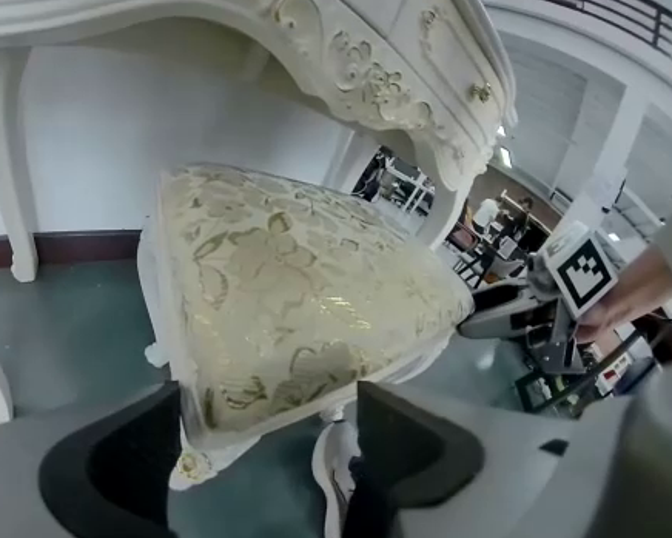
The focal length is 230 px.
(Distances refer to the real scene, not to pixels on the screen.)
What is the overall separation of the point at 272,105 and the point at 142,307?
63.6 centimetres

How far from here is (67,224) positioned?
13.10 inches

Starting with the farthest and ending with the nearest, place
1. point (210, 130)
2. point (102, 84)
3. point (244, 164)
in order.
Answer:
1. point (244, 164)
2. point (210, 130)
3. point (102, 84)

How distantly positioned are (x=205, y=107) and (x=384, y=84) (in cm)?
43.4

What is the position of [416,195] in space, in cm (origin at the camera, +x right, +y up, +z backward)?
(187.6, 165.8, -529.3)

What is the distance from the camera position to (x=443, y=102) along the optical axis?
29.2cm

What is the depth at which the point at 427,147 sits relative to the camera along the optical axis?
0.348m

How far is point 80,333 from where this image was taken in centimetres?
30.7

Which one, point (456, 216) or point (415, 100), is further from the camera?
point (456, 216)

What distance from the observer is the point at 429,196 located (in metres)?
5.543

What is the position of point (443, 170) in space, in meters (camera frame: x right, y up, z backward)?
(0.191, 0.168, -0.392)

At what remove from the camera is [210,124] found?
44.9 cm

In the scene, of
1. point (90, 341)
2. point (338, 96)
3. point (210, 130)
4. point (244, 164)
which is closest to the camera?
point (338, 96)

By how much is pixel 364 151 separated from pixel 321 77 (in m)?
0.590

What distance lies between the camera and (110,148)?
32.0 centimetres

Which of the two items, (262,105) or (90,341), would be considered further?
(262,105)

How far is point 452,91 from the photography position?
0.286 meters

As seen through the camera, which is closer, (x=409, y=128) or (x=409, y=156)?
(x=409, y=128)

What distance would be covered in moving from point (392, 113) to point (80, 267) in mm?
797

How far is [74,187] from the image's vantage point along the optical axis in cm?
30.4

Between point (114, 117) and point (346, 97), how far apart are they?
481mm

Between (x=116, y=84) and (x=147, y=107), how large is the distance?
0.083 metres

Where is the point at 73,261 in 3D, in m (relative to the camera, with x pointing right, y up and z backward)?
(-0.717, 0.027, -0.387)
